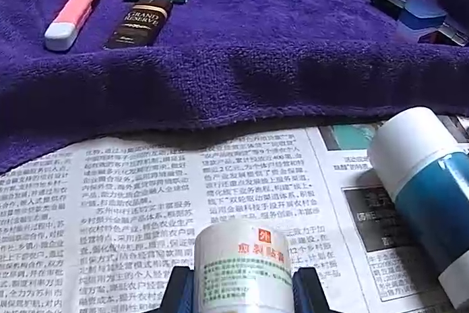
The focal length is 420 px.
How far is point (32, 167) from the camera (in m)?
0.162
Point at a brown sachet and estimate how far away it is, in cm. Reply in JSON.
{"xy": [138, 23], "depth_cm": 21.2}
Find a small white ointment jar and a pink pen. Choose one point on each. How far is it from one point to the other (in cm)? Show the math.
Small white ointment jar: pixel (244, 287), depth ≈ 9.9 cm
Pink pen: pixel (74, 13), depth ≈ 21.6 cm
Difference across the image ≈ 15.7 cm
Depth difference = 21.6 − 9.9 = 11.7 cm
Total distance = √(difference across the image² + depth difference²) = √(15.7² + 11.7²) = 19.6 cm
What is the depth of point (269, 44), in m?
0.169
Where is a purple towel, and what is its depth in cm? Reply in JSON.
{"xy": [249, 57], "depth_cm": 16.7}
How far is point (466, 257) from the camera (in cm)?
12.6
